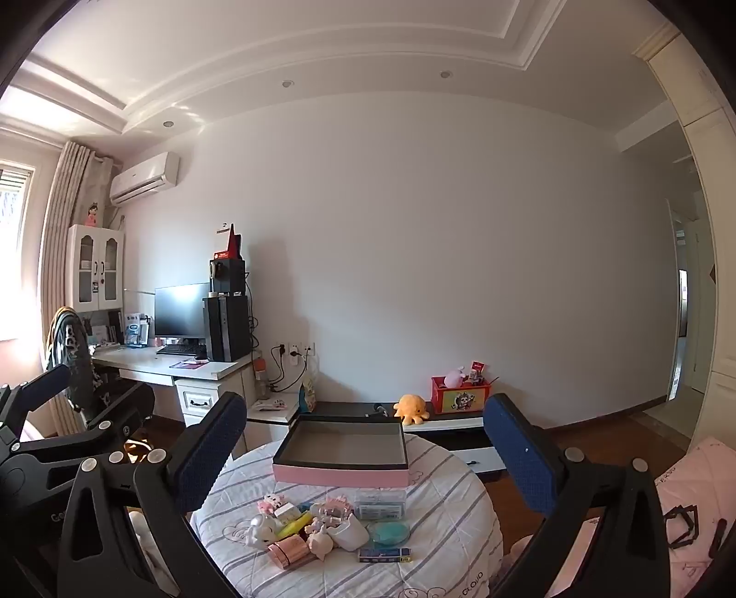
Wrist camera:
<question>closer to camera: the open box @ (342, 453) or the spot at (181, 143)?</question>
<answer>The open box @ (342, 453).</answer>
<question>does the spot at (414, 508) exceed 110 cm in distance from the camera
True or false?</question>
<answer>False.</answer>
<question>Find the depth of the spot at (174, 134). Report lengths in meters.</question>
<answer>1.711 m.</answer>
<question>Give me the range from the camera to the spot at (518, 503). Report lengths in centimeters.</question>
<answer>110.1 cm.</answer>
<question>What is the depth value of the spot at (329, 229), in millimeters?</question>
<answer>1713 mm.</answer>
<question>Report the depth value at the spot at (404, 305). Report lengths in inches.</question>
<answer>67.3 in.</answer>
